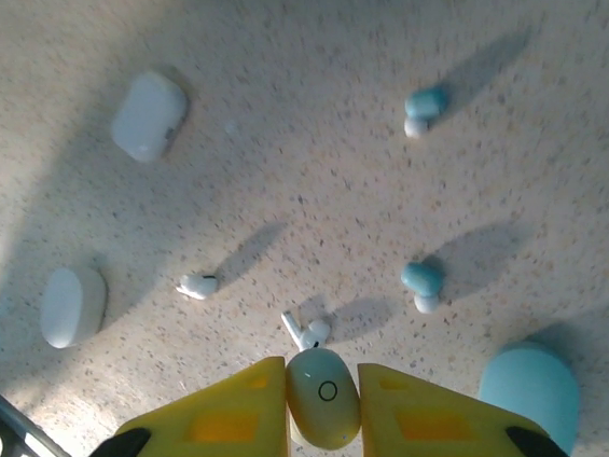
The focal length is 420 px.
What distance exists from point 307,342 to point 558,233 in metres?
0.143

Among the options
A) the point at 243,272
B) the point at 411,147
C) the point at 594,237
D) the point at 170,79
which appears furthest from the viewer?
the point at 170,79

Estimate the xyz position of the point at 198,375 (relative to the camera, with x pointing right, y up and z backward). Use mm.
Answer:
(-71, -99, -287)

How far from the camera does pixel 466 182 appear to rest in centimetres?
21.9

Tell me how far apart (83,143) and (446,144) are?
0.280 meters

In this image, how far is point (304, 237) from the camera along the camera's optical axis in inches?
10.13

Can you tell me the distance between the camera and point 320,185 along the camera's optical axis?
25.4cm

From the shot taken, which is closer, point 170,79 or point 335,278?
point 335,278

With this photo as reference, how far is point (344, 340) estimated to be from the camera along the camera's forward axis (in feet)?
0.803

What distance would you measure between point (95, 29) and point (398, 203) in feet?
0.931

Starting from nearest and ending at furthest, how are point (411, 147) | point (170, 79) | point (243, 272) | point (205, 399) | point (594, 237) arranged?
1. point (205, 399)
2. point (594, 237)
3. point (411, 147)
4. point (243, 272)
5. point (170, 79)

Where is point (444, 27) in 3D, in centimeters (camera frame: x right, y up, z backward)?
(7.7, 11.0, -22.6)

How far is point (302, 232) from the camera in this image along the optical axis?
258 millimetres

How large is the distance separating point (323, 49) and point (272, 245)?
0.409 feet

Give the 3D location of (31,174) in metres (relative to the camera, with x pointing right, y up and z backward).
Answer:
(-0.234, 0.047, -0.367)

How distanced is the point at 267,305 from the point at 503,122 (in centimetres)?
17.1

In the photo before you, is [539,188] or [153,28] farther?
[153,28]

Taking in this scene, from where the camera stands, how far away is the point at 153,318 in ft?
1.002

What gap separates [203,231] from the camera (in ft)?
0.950

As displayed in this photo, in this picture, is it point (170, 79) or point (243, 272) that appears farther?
point (170, 79)

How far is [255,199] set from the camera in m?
0.273

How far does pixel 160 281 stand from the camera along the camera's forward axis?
0.996ft

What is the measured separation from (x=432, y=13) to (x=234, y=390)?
0.229m
